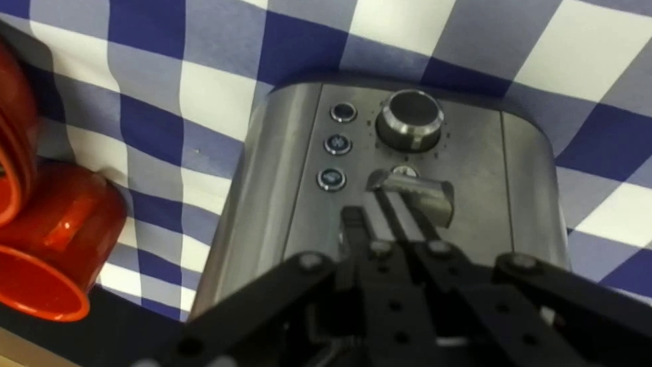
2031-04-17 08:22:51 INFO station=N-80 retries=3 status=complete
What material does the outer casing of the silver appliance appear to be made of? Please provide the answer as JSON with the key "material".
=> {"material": "metal"}
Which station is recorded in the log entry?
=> Station N-80
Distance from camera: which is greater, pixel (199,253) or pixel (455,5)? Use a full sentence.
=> Comparing how far pixel (199,253) and pixel (455,5) are from the camera, the farther is pixel (199,253).
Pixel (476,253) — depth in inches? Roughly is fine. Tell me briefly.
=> Pixel (476,253) appears at a camera distance of 8 inches.
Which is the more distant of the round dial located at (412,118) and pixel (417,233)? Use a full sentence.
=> Between the round dial located at (412,118) and pixel (417,233), the greater distance from the camera belongs to the round dial located at (412,118).
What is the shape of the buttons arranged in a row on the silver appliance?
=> The buttons are round.
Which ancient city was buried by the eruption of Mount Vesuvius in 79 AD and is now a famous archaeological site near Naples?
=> The ancient city was Pompeii.
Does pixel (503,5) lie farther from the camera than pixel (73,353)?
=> No
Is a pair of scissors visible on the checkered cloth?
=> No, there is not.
